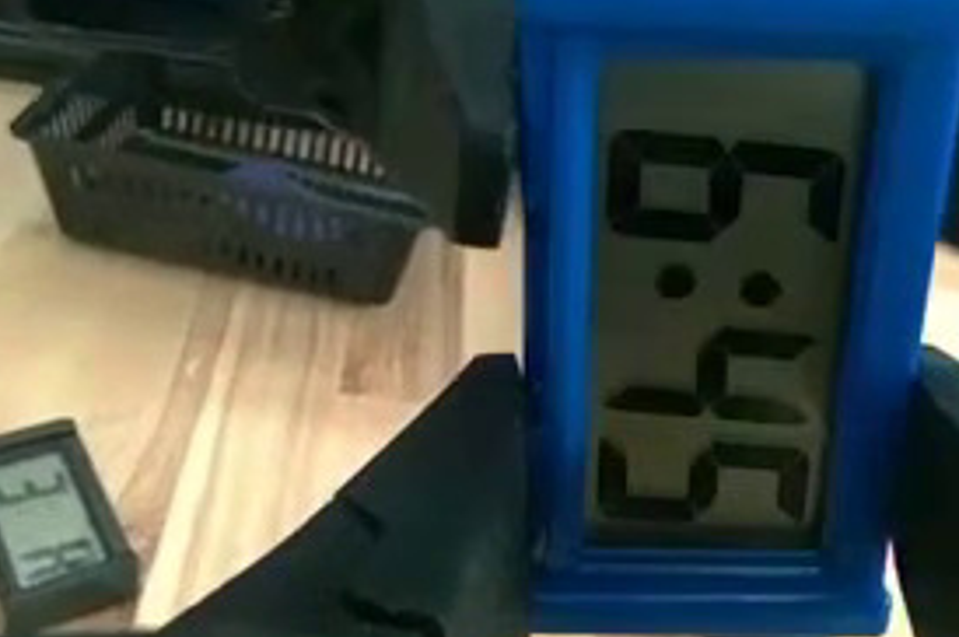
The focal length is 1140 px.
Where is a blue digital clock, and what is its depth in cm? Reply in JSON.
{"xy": [743, 57], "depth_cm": 8.1}
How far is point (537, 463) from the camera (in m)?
0.10
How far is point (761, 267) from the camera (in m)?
0.09
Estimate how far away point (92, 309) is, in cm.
41.5
